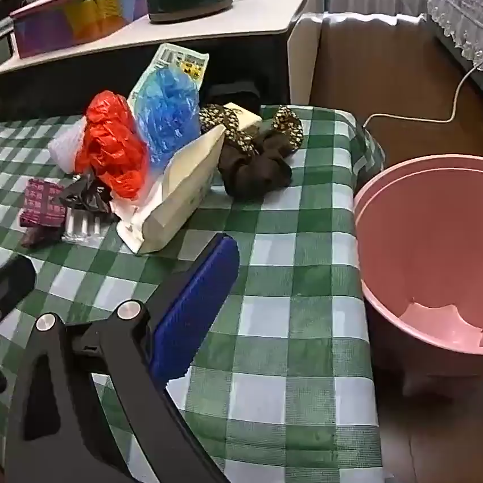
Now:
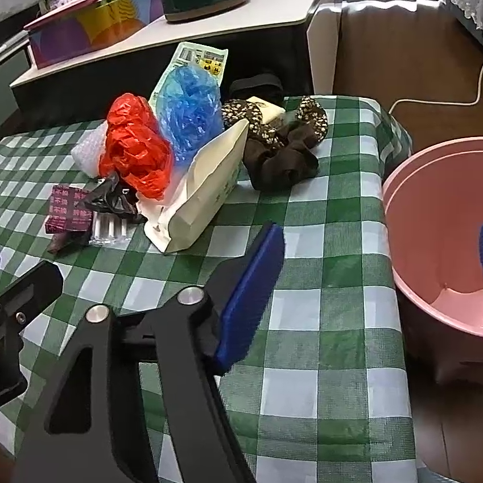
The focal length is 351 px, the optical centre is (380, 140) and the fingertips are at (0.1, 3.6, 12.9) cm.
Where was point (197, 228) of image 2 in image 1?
[170, 230]
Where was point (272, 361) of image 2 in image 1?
[241, 366]
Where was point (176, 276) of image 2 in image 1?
[148, 278]
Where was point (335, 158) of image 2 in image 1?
[309, 169]
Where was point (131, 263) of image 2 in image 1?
[103, 262]
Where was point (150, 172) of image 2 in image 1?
[126, 171]
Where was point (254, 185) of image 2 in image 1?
[227, 191]
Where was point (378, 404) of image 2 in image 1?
[345, 412]
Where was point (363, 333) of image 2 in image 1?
[331, 342]
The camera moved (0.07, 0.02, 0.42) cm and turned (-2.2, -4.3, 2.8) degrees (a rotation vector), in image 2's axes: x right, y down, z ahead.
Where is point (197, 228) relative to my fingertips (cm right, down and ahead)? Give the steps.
Match in image 1: (170, 230)
Lens distortion: too large to triangulate
Depth ≈ 22.5 cm
Right of the camera ≈ -13.4 cm
Down from the camera ≈ 6.4 cm
Offset = (right, down, depth) - fingertips = (-13.4, 6.4, 22.5) - (0.1, 3.6, 12.9) = (-13.5, 2.8, 9.6) cm
Would the fingertips close on that exact spot? no
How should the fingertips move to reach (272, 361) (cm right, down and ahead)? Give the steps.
Match in image 1: (241, 366)
Lens distortion: too large to triangulate
Depth ≈ 17.0 cm
Right of the camera ≈ -6.4 cm
Down from the camera ≈ 13.1 cm
Offset = (right, down, depth) - fingertips = (-6.4, 13.1, 17.0) - (0.1, 3.6, 12.9) = (-6.5, 9.5, 4.1) cm
Would the fingertips close on that exact spot? no
